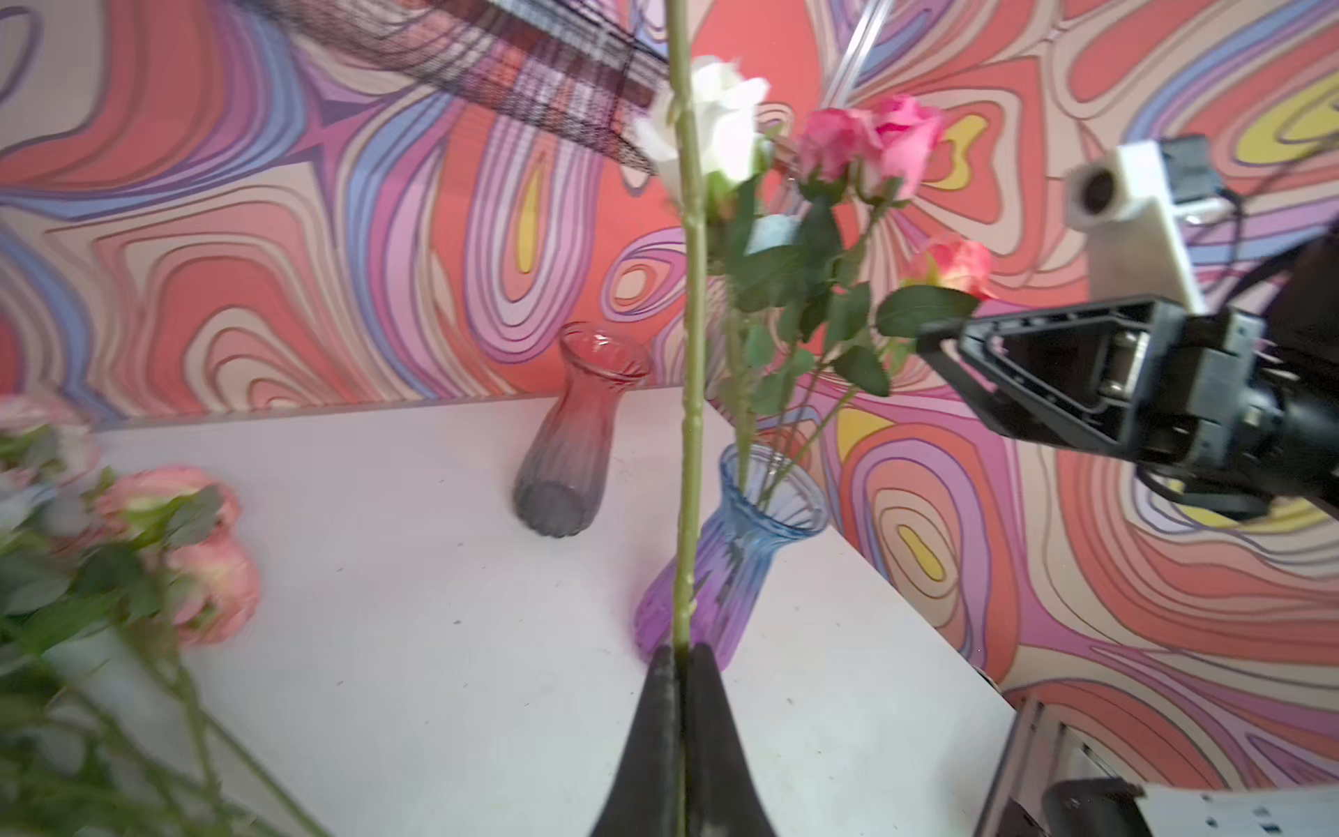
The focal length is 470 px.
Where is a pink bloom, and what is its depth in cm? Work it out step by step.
Position in the image: (216, 565)
Opposite edges: (208, 539), (221, 641)
Apparent size = √((221 − 208)² + (641 − 539)²) = 103 px
True size ≈ 7.0 cm
Depth = focal length × true size ÷ apparent size = 470 × 7.0 ÷ 103 = 31.9 cm
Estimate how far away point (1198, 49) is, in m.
0.504
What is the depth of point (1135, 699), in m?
0.586
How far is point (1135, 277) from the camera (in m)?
0.233
